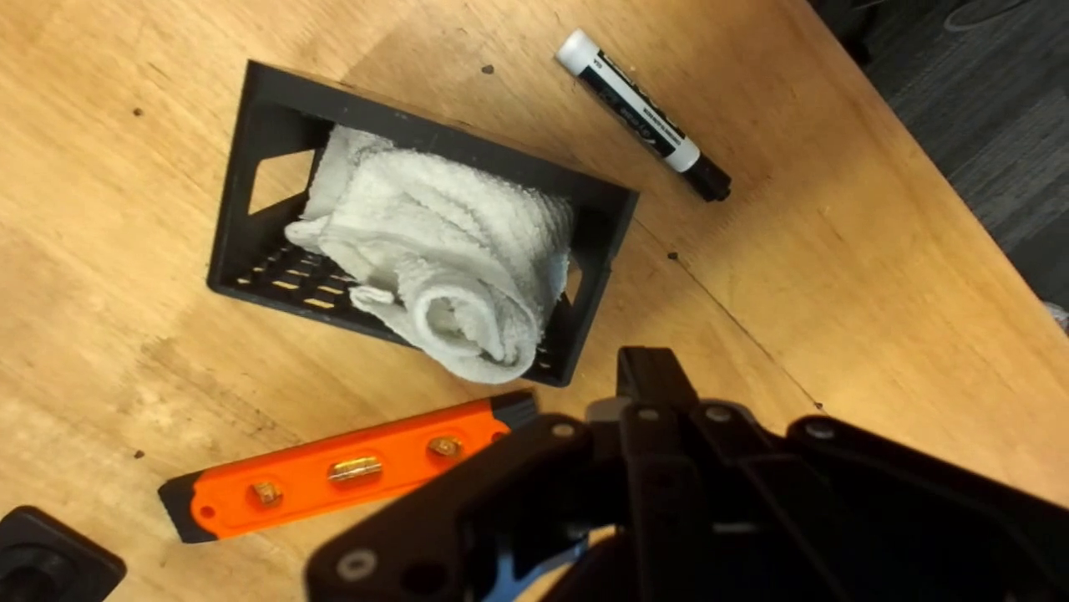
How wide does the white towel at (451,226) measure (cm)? 6.2 centimetres.
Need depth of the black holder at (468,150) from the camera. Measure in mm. 203 millimetres.
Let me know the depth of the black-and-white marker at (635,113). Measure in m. 0.317 metres.
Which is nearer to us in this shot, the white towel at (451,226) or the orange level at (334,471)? The white towel.
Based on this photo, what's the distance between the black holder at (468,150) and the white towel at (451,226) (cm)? 2.6 centimetres.
